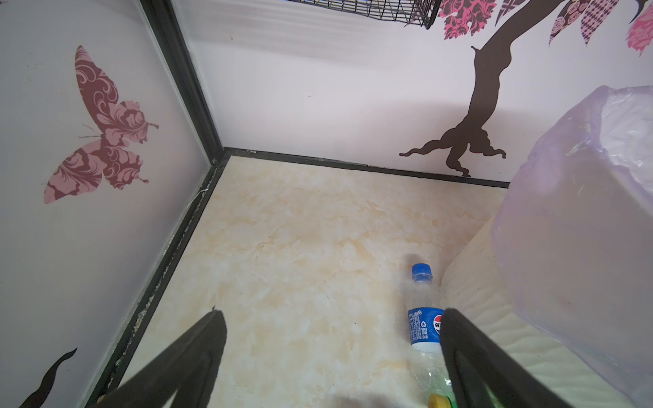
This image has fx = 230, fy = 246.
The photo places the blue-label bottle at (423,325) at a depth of 31.4 centimeters.
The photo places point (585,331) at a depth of 16.1 centimeters.
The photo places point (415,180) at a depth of 54.7 centimeters.
